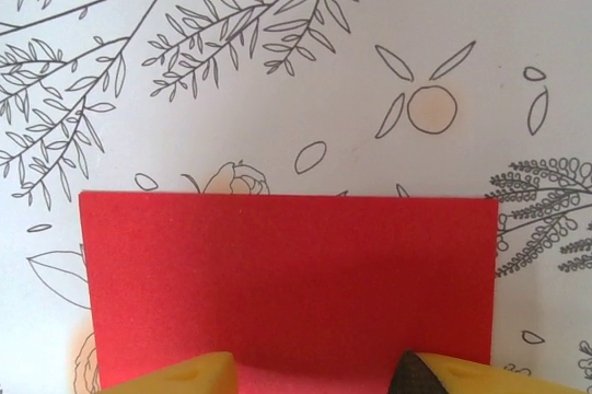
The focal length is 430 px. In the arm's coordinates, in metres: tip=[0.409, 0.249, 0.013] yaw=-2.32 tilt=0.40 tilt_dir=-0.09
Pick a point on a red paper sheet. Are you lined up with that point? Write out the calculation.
Red paper sheet: pixel (315, 288)
Going straight down, the gripper lands at: (327, 365)
Error right in the image: about -0.002 m
Error up in the image: about 0.018 m
Image right, in the arm's axes = (cos(yaw), sin(yaw)) = (cos(-2.32), sin(-2.32)) = (-0.681, -0.732)
Image up, in the arm's axes = (-sin(yaw), cos(yaw)) = (0.732, -0.681)
Move = error right * image right + error up * image up = -0.002 * (-0.681, -0.732) + 0.018 * (0.732, -0.681) = (0.015, -0.011) m
Target = tip + move = (0.409, 0.249) + (0.015, -0.011) = (0.424, 0.238) m
Length of the move = sqrt(0.015^2 + (-0.011)^2) = 0.019 m
Lined up (within 0.02 m)? 0.019 < 0.02, so yes
